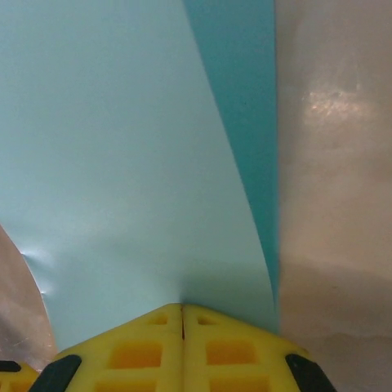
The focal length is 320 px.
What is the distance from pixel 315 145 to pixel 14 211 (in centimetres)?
11.7

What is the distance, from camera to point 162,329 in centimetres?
7.4

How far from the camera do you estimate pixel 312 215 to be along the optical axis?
6.7 cm

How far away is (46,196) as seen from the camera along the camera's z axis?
0.11m

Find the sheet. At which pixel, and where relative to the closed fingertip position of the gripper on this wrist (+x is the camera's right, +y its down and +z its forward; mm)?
(98, 163), offset (-24, -46, -1)

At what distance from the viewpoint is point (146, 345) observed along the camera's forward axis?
0.231ft

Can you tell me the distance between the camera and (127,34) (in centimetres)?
7.5

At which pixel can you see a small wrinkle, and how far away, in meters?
[39, 263], 0.128 meters

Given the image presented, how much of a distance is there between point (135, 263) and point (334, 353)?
2.22 inches

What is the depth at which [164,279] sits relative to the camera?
0.09 m

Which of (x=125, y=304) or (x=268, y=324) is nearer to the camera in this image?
(x=268, y=324)

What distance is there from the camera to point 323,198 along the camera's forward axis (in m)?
0.06

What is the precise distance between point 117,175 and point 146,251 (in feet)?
0.08

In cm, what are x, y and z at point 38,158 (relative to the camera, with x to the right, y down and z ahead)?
(-5.4, -1.3, 10.6)

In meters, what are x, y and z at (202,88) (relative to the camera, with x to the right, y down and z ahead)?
(0.001, -0.023, 0.071)

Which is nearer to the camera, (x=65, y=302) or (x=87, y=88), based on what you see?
(x=87, y=88)

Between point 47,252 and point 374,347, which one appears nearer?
point 374,347

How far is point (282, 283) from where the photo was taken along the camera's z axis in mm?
74

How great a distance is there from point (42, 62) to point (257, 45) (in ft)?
0.21
